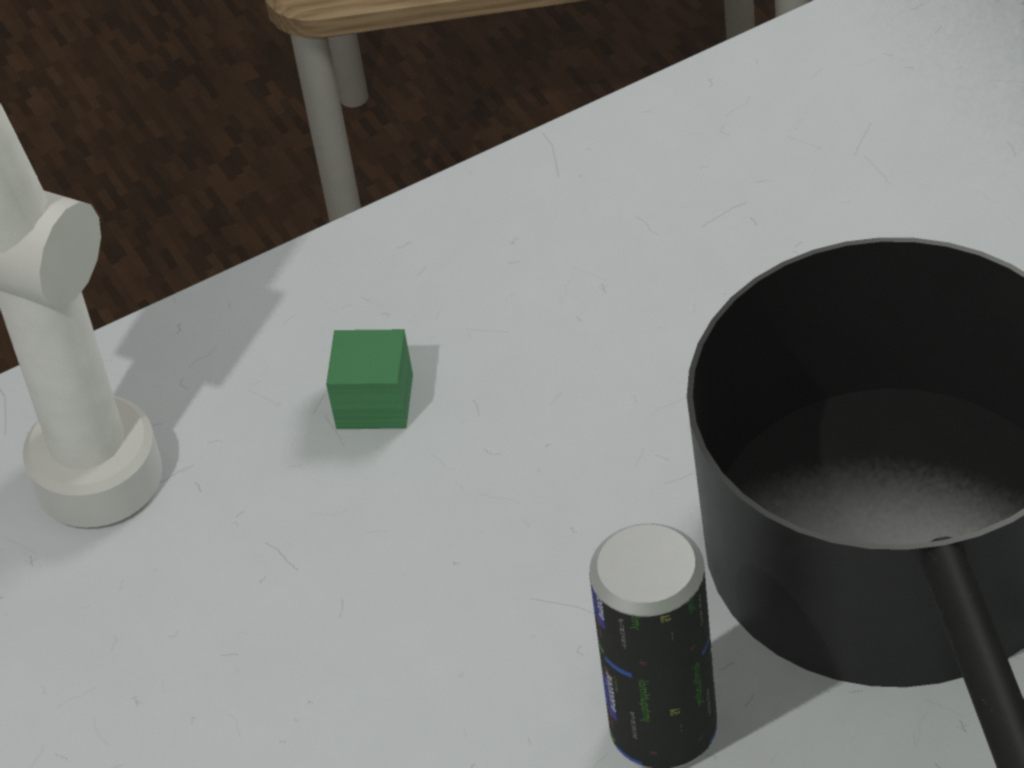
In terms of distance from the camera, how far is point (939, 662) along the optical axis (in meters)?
1.44

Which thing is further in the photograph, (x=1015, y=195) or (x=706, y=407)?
(x=1015, y=195)

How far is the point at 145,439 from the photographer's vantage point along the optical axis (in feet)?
5.13

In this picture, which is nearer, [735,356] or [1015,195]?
[735,356]

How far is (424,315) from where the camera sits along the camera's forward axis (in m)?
1.65

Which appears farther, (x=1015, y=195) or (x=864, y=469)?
(x=1015, y=195)

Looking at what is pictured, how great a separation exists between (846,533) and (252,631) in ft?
1.01

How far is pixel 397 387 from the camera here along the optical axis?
1.57m

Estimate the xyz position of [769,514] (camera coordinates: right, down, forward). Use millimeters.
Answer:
(121, 61, 1387)

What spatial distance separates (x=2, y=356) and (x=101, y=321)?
9.5 cm

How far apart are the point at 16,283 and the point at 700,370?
33.8cm

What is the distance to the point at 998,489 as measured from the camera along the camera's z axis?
1524 millimetres

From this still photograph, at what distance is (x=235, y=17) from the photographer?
2965 mm

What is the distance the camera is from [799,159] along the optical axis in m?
1.70

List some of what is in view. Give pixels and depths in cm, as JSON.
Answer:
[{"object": "cube", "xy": [370, 379], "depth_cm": 157.0}]

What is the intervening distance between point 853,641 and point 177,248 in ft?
4.71

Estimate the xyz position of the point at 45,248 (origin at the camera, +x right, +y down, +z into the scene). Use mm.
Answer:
(-224, -65, 1419)

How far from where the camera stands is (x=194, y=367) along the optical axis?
164.1 centimetres
